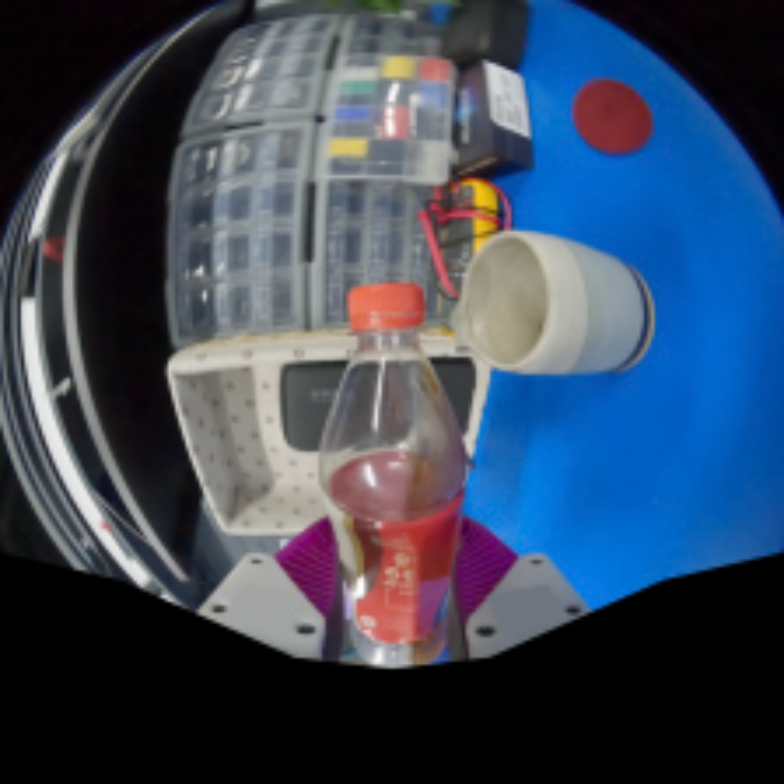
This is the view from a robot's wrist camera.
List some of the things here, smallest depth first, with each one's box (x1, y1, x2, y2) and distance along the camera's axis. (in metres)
white ceramic cup: [452, 231, 654, 374], 0.169 m
clear plastic organizer box: [168, 122, 312, 346], 0.264 m
yellow multimeter: [438, 178, 500, 290], 0.278 m
black rectangular device: [280, 357, 476, 452], 0.288 m
clear plastic organizer box: [308, 182, 452, 329], 0.324 m
white plastic basket: [168, 329, 490, 536], 0.338 m

